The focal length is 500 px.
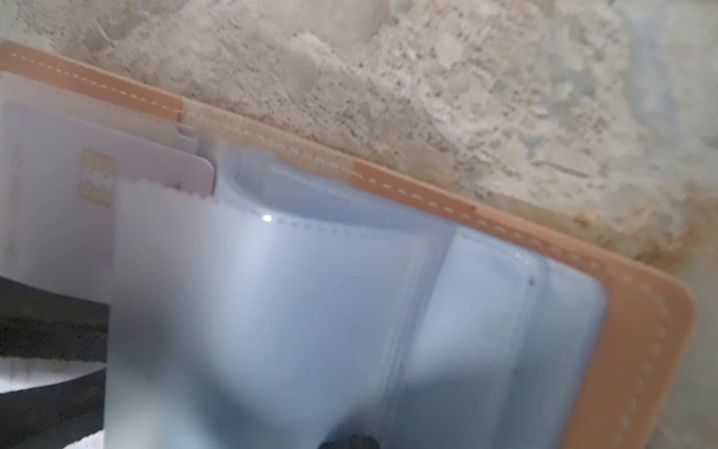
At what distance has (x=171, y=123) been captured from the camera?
115 millimetres

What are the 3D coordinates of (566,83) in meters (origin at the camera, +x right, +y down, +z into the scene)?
(0.033, -0.021, 0.079)

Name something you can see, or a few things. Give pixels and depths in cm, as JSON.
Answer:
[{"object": "card holder", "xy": [628, 398], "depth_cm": 8.1}]

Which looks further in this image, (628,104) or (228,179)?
(228,179)

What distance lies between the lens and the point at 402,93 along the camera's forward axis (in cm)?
9.2

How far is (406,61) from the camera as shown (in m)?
0.090

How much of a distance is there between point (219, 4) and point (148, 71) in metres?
0.026

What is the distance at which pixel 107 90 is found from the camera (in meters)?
0.123

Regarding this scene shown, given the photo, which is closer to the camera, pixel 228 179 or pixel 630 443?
pixel 630 443

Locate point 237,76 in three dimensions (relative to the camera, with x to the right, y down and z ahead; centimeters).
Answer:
(-2.7, -3.1, 10.7)

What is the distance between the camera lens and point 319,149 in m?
0.100

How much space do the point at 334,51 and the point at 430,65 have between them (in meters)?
0.020

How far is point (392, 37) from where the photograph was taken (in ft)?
0.297

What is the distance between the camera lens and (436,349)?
3.69 inches

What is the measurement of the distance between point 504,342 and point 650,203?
0.031m

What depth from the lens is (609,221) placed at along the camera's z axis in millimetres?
80

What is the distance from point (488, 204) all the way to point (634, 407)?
0.037 m
